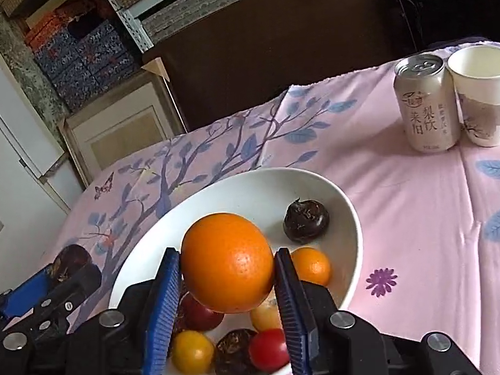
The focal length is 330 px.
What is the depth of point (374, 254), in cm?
25.4
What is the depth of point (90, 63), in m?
1.35
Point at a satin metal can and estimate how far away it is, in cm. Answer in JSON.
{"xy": [425, 110], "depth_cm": 27.0}
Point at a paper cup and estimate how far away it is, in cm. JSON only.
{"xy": [485, 99], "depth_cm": 22.3}
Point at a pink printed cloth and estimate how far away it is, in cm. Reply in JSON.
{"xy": [467, 291], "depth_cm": 18.0}
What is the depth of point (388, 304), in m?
0.21
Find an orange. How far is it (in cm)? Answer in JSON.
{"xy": [228, 262], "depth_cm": 11.6}
